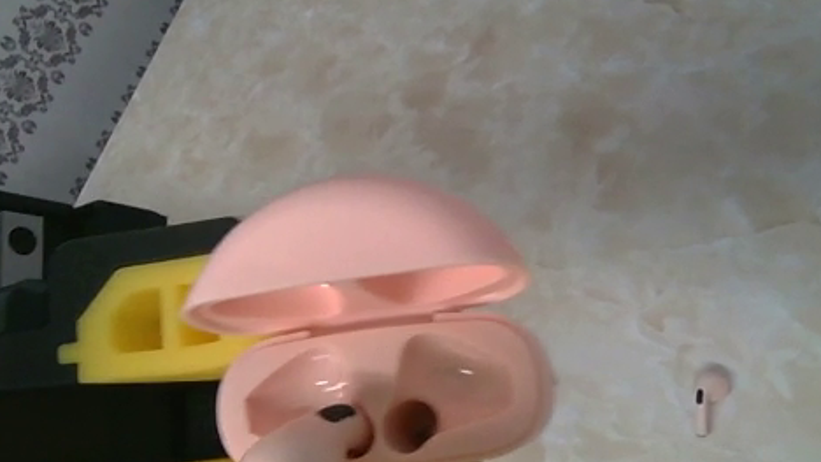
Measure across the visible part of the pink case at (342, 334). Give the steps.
Real span ≈ 4.2 cm
Endpoints: (236, 360), (515, 293)
Apparent span = sqrt((515 - 236)^2 + (360 - 293)^2) = 287 px
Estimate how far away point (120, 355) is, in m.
0.114
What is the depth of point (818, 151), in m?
0.375
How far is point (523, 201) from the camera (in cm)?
44.9
